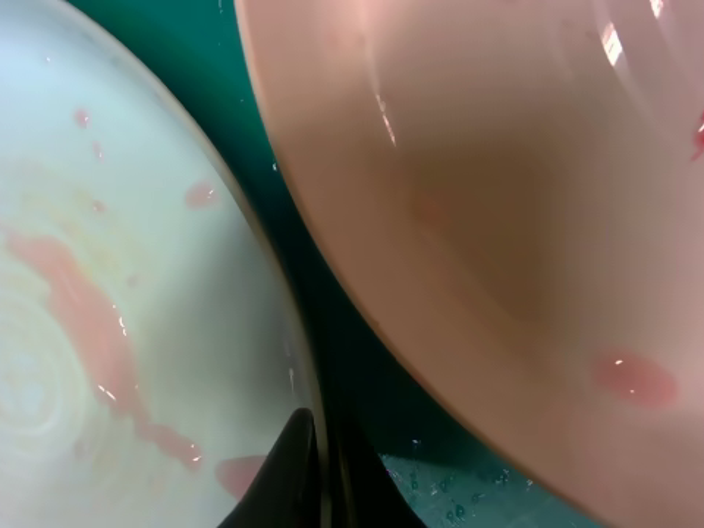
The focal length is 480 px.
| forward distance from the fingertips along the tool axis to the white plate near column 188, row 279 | 2 cm. |
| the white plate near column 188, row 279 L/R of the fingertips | Left. |
